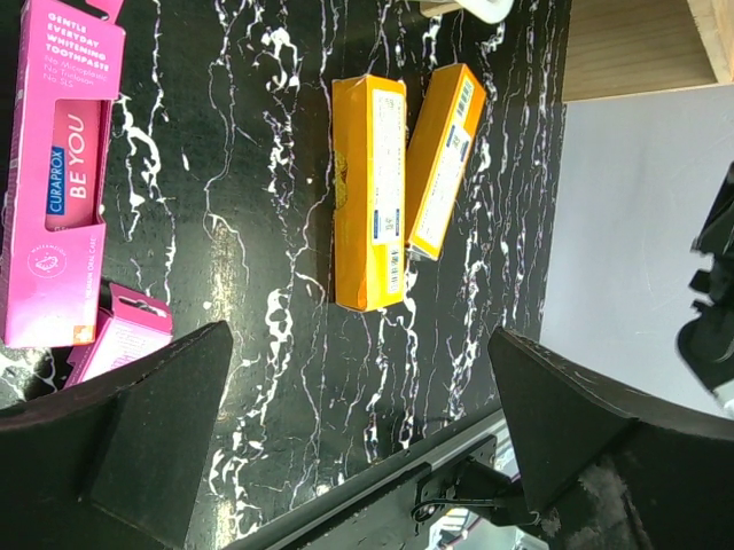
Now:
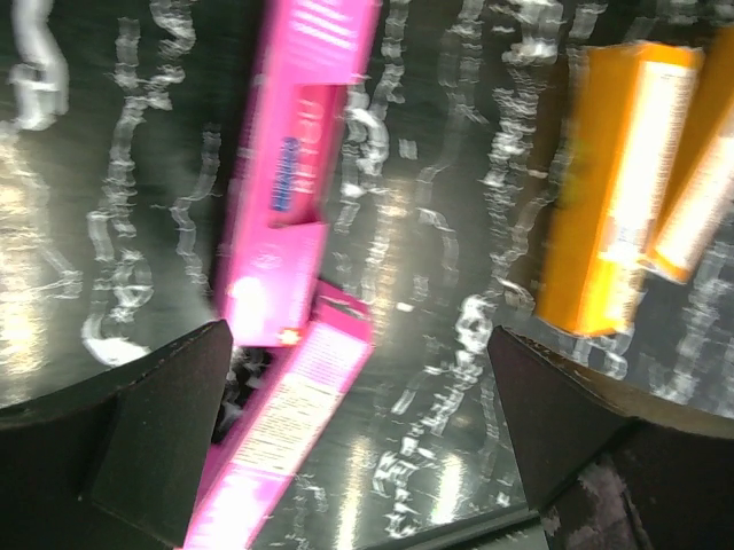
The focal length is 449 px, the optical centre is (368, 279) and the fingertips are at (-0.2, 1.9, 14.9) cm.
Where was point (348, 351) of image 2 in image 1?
[152, 343]
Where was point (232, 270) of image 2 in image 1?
[9, 275]
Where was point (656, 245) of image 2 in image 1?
[417, 232]
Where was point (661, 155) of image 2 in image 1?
[398, 159]
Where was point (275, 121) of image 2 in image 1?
[38, 131]
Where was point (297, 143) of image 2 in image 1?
[68, 154]
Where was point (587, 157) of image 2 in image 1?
[344, 164]
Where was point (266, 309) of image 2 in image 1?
[54, 310]
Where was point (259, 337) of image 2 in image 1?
[51, 337]
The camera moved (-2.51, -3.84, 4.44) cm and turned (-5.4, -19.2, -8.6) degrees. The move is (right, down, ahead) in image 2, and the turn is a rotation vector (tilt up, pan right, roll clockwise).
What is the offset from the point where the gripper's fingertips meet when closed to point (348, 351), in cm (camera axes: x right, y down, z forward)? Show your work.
Same point in image 1: (152, 343)
Lens distortion: small
Without the rotation = (152, 343) rotated by (5.4, 19.2, 8.6) degrees = (314, 277)
Disparity in y = 277 - 351 = -74 px
Pixels from centre = 277 - 279 = -2 px
Depth = (focal length × move down - pixels from centre × move ahead) / disparity = (449 × (-3.84) - (-2) × 4.44) / (-74) = (-1724.16 - (-8.88)) / (-74) = -1715.28 / (-74) = 23.2 cm
Right of the camera = (x - centre x) × depth / focal length = (348 - 368) × 23.2 / 449 = -1.0 cm
Down from the camera = (y - centre y) × depth / focal length = (351 - 279) × 23.2 / 449 = 3.7 cm
From the fingertips = (right, down, depth) - fingertips = (-1.0, 3.7, 23.2) - (-0.2, 1.9, 14.9) = (-0.8, 1.8, 8.3) cm
If I closed now, would that point be between the fingertips? no
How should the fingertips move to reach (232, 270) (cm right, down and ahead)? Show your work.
Same point in image 1: (9, 275)
Lens distortion: small
Without the rotation = (9, 275) rotated by (5.4, 19.2, 8.6) degrees = (214, 202)
Disparity in y = 202 - 270 = -68 px
Pixels from centre = 202 - 279 = -77 px
Depth = (focal length × move down - pixels from centre × move ahead) / disparity = (449 × (-3.84) - (-77) × 4.44) / (-68) = (-1724.16 - (-341.88)) / (-68) = -1382.28 / (-68) = 20.3 cm
Right of the camera = (x - centre x) × depth / focal length = (232 - 368) × 20.3 / 449 = -6.1 cm
Down from the camera = (y - centre y) × depth / focal length = (270 - 279) × 20.3 / 449 = -0.4 cm
From the fingertips = (right, down, depth) - fingertips = (-6.1, -0.4, 20.3) - (-0.2, 1.9, 14.9) = (-5.9, -2.3, 5.4) cm
If I closed now, would that point be between the fingertips? no
